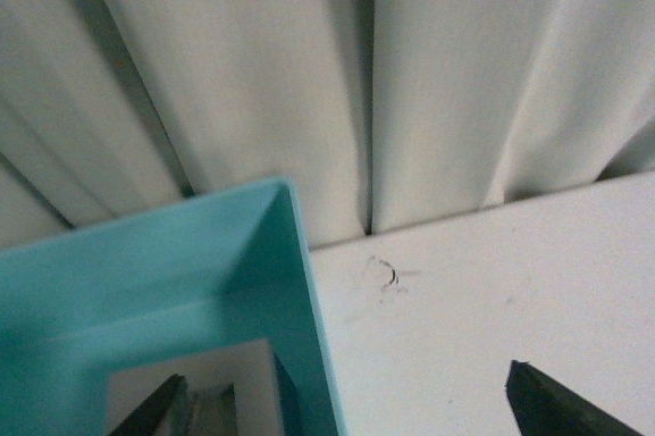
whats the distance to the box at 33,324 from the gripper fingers 323 mm in a straight line.
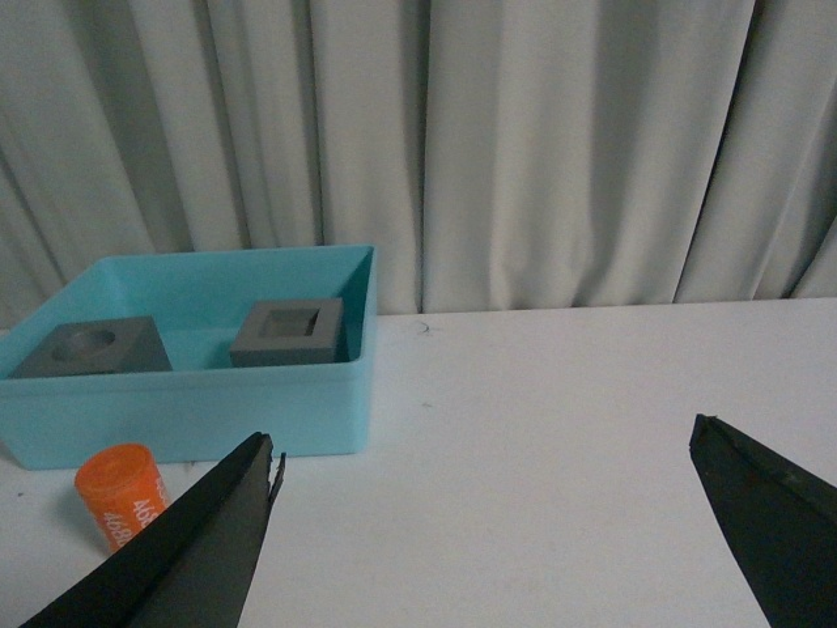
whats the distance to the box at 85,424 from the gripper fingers 422 mm in a straight line.
